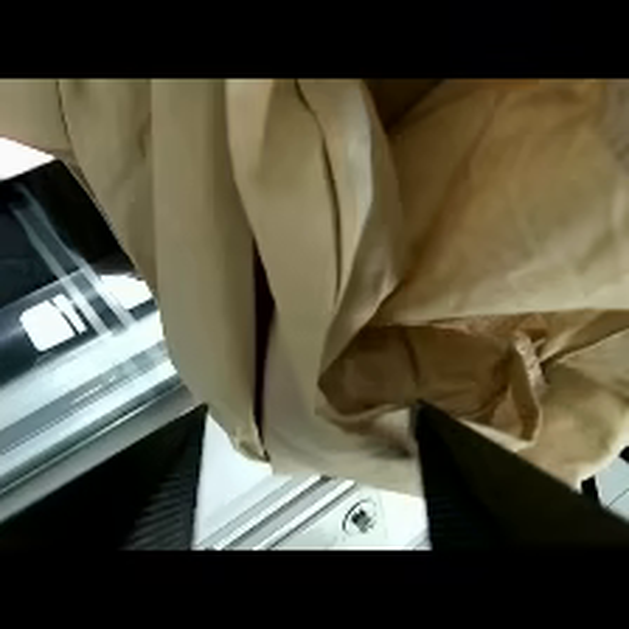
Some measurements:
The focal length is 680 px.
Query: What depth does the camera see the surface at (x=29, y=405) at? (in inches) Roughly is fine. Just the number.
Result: 9
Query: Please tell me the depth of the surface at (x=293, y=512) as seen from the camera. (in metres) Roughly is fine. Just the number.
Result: 0.32
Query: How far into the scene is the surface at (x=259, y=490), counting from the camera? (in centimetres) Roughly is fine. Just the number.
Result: 30
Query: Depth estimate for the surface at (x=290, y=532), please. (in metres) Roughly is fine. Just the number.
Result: 0.33
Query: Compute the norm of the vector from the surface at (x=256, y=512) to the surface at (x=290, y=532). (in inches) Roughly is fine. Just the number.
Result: 1
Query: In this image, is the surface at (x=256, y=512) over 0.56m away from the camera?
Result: Nope.
